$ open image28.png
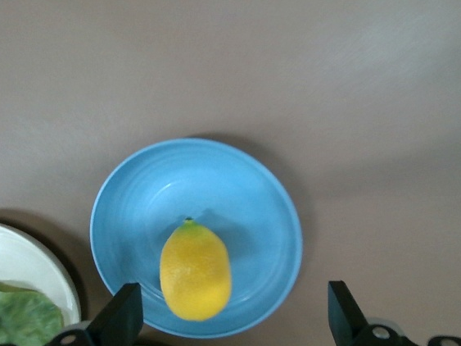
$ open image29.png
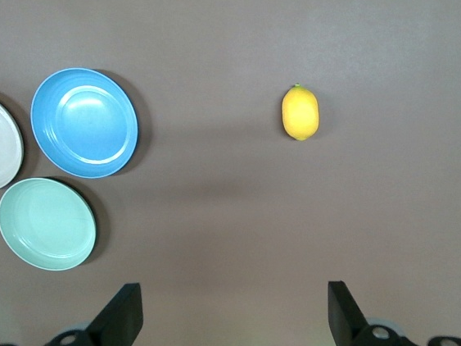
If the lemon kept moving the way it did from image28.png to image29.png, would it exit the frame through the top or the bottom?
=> The top
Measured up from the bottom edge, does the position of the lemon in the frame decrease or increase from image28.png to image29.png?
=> Increase
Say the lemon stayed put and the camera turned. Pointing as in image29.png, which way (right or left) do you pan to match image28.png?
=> Right
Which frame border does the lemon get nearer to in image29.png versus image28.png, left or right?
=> Right
